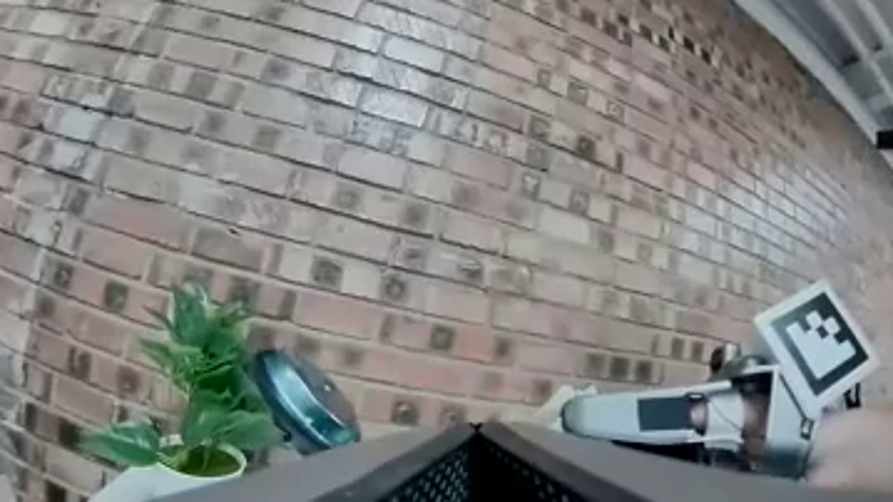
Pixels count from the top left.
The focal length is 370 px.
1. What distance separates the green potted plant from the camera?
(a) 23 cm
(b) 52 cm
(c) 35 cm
c
